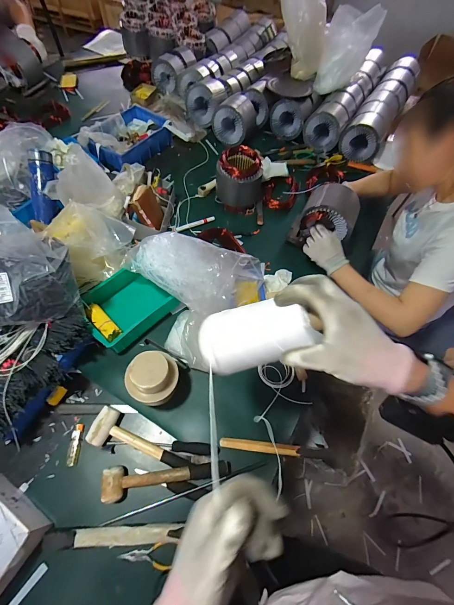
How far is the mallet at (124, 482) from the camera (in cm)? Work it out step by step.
Endpoints: (100, 493), (225, 462)
True span: about 27.2 cm
Span in pixels = sqrt((225 - 100)^2 + (493 - 462)^2) = 129 px
Focal length: about 280 px
Depth = focal length * true span / span in pixels = 280 * 27.2 / 129 = 59.0 cm
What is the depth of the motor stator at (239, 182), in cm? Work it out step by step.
Endpoints: (240, 144), (239, 211)
True span: about 23.4 cm
Span in pixels = sqrt((240 - 239)^2 + (211 - 144)^2) = 67 px
Depth = focal length * true span / span in pixels = 280 * 23.4 / 67 = 97.8 cm
